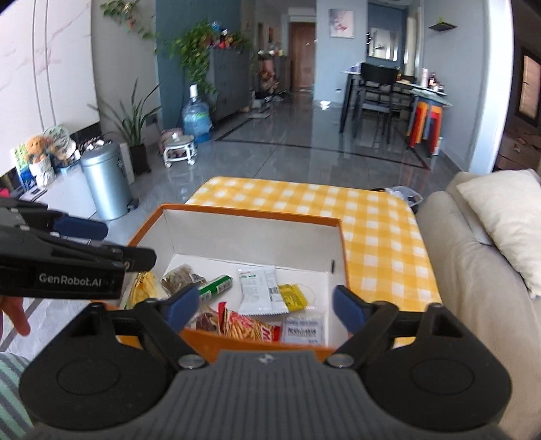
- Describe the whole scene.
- An orange box with a pale interior sits on a yellow checked cloth, holding several small packaged items. A beige sofa is on the right, and black gripper parts show at the left and bottom edges. Behind is a bright indoor space with plants, a grey bin and a high table with a tall chair.
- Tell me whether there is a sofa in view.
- Yes, there is.
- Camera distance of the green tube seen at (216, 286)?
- 373 millimetres
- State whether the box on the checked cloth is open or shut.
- The box is open, with its contents visible.
